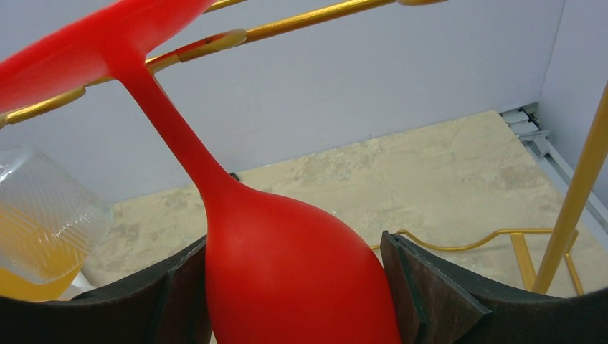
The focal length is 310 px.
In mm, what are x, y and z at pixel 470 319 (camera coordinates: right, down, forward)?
(35, 32, 68)

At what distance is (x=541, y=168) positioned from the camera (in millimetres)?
405

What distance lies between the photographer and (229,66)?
45.8cm

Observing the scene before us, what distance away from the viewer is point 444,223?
396mm

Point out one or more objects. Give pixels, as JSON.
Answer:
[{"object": "red wine glass", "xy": [286, 264]}, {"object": "gold rail", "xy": [323, 14]}]

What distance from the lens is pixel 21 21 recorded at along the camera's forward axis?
1.364 feet

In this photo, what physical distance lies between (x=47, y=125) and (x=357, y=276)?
0.650m

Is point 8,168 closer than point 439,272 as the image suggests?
No

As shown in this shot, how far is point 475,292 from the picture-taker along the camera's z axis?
7.1cm

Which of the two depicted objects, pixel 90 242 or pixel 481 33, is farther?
pixel 481 33

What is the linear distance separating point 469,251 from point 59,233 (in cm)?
38.9

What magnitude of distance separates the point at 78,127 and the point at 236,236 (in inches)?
23.14

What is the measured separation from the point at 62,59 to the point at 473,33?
482mm

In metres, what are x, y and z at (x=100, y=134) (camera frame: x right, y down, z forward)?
(-0.371, -0.074, 0.545)

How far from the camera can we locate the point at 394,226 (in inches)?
16.39

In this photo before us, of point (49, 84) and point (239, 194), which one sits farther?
point (239, 194)

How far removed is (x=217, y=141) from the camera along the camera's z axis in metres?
0.554

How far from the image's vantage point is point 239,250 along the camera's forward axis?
9.4 cm
